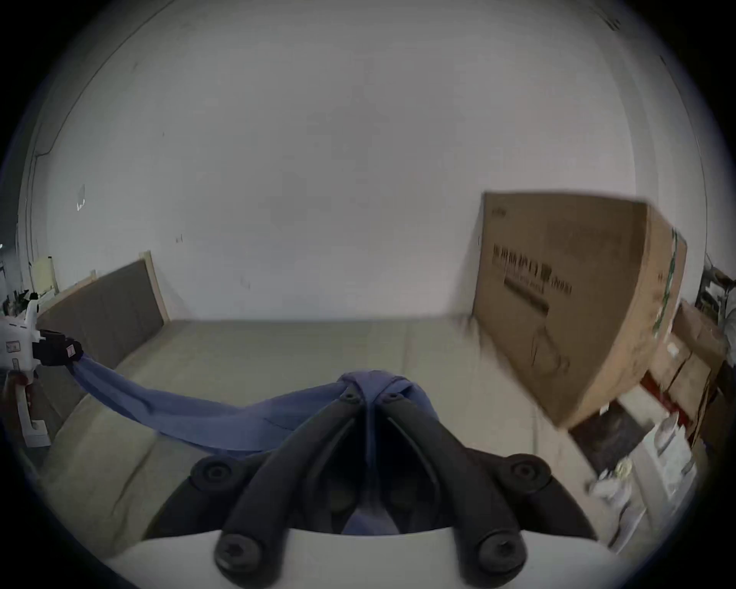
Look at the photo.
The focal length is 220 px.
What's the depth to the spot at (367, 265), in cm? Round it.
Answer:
I'd say 78 centimetres.
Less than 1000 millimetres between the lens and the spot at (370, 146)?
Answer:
Yes.
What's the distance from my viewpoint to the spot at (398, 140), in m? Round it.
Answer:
Close to 0.61 metres.
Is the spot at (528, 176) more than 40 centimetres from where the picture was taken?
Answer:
Yes.
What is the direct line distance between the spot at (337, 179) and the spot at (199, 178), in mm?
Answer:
Around 586 millimetres.
